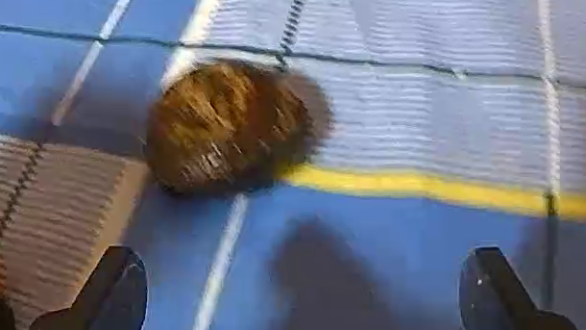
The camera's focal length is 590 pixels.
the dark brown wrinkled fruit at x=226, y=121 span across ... 48 millimeters
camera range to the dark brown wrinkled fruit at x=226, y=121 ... 164 millimeters
